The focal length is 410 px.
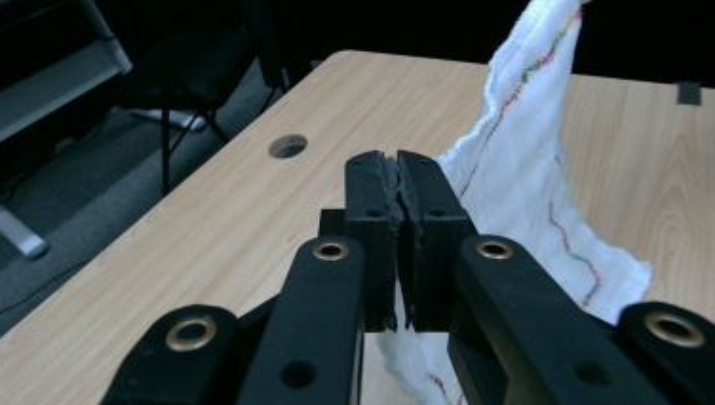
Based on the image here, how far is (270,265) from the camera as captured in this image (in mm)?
378

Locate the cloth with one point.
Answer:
(531, 151)

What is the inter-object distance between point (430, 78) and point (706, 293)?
393 mm

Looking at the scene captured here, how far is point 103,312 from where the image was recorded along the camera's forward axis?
36.9 cm

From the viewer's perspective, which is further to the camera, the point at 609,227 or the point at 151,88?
the point at 151,88

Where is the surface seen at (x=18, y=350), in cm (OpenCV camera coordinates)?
(-29.2, 12.8, 35.5)

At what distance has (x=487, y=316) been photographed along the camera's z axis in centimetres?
6.5

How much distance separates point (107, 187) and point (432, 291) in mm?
1844

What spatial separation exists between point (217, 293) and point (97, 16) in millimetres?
1868

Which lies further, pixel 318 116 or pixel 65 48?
pixel 65 48

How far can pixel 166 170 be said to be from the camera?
4.628ft

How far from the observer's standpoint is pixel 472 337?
0.078 meters

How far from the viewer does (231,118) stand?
1.762 m

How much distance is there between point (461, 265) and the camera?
0.246ft

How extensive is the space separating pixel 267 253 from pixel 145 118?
1.917 m

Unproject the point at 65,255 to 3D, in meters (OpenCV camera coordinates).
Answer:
(-0.987, 0.180, 1.388)

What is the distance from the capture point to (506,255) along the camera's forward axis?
0.074m

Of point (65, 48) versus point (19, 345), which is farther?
point (65, 48)
